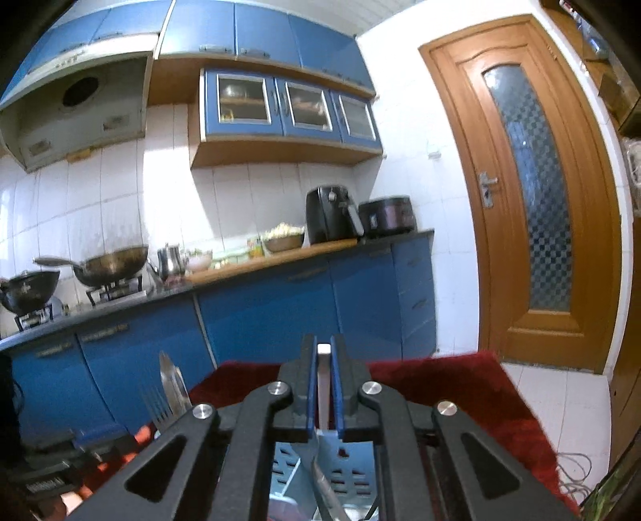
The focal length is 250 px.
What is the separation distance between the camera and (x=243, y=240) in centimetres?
117.5

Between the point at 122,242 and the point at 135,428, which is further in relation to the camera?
the point at 122,242

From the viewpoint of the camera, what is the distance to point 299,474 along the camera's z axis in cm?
13.8

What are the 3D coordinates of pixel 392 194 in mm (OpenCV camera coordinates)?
(446, -526, 1433)

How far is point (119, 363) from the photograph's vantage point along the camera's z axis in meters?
0.454

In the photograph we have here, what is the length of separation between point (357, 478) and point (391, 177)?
1539 mm

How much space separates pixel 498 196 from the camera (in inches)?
36.89

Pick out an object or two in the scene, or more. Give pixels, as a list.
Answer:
- white-handled utensil (323, 385)

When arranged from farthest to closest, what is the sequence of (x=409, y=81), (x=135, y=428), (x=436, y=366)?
(x=409, y=81), (x=135, y=428), (x=436, y=366)

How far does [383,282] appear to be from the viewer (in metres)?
1.054

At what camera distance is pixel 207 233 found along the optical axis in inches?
41.93

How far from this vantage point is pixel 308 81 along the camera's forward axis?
1.015 metres

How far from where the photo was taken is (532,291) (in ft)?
2.934

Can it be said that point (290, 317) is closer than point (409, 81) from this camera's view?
Yes

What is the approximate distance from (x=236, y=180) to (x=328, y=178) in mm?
613

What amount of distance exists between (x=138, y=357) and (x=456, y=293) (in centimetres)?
147.8

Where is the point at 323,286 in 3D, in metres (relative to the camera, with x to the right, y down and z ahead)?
(0.007, 0.030, 0.853)

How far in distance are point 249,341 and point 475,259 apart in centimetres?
116.5
